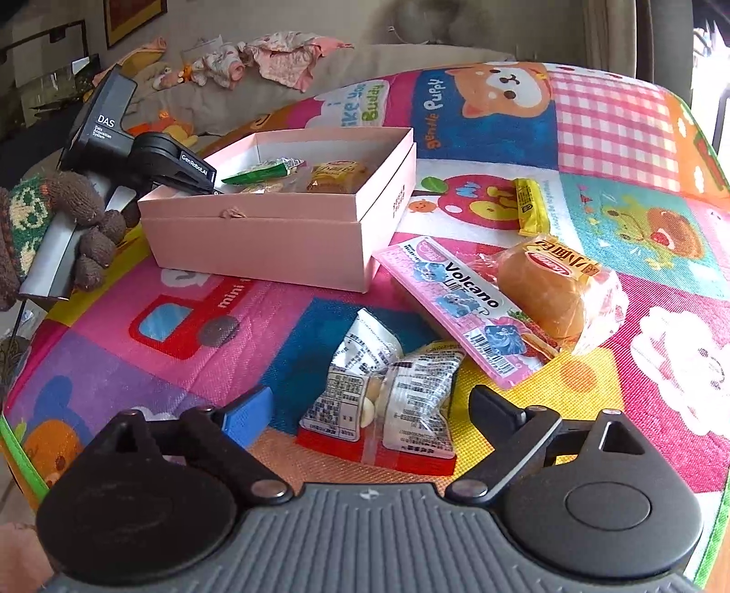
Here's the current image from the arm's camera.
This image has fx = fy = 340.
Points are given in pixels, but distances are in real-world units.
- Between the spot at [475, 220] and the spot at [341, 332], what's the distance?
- roughly 0.179 m
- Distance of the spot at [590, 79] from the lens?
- roughly 0.340 m
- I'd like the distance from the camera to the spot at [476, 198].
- roughly 0.338 m
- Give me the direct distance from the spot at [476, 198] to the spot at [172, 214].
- roughly 0.291 m
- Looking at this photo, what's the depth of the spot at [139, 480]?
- roughly 0.050 m
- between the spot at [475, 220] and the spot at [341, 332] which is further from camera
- the spot at [475, 220]
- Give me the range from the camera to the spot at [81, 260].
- roughly 0.176 m
